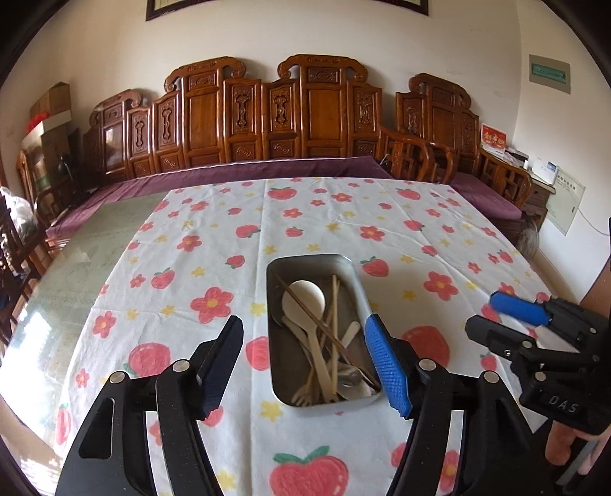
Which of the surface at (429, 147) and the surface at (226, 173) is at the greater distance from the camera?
surface at (226, 173)

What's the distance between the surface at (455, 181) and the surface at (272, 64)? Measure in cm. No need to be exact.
124

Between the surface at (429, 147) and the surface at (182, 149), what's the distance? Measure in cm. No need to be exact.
131

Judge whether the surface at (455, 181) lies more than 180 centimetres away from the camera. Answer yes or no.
no

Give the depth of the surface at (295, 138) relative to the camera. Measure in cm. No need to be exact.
120

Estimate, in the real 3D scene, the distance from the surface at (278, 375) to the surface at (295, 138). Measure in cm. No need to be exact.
125

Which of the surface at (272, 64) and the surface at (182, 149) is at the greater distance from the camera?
surface at (182, 149)

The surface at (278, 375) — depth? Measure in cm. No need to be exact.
25

